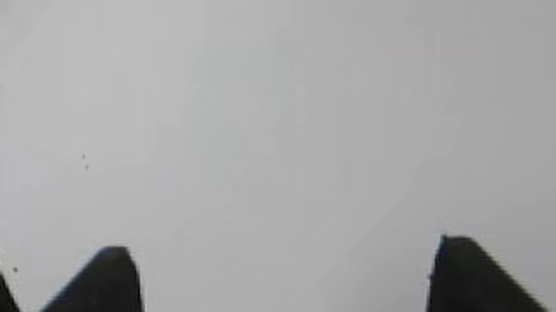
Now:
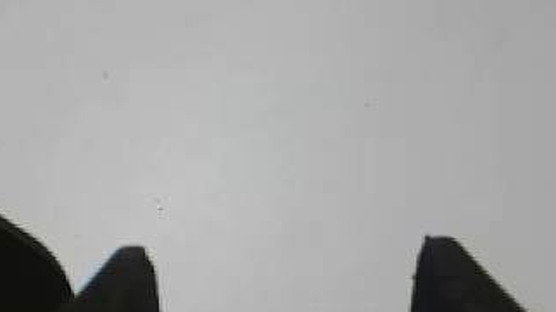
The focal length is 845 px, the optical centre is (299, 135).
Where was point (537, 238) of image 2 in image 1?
[497, 184]
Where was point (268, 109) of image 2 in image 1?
[197, 46]
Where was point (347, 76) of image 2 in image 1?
out of view
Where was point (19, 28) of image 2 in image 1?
out of view
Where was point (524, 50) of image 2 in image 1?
out of view
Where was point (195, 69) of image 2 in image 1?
out of view
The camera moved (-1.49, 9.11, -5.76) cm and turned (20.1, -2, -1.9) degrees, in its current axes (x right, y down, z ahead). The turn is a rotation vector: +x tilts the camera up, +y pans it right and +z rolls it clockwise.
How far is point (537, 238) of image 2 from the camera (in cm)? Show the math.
In image 1: (497, 184)
Lens distortion: small
Corrected for the turn = (497, 184) rotated by (-20.1, 2, 1.9) degrees = (541, 511)
Parallax in y = 511 - 238 = 273 px
Pixels from centre = 511 - 135 = 376 px
Depth = (focal length * move down - pixels from centre * move ahead) / parallax = (845 * 9.11 - 376 * (-5.76)) / 273 = (7697.95 - (-2165.76)) / 273 = 9863.71 / 273 = 36.1 cm
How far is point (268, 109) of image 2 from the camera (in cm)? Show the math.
In image 1: (197, 46)
Lens distortion: small
Corrected for the turn = (197, 46) rotated by (-20.1, 2, 1.9) degrees = (223, 344)
Parallax in y = 344 - 109 = 235 px
Pixels from centre = 344 - 135 = 209 px
Depth = (focal length * move down - pixels from centre * move ahead) / parallax = (845 * 9.11 - 209 * (-5.76)) / 235 = (7697.95 - (-1203.84)) / 235 = 8901.79 / 235 = 37.9 cm
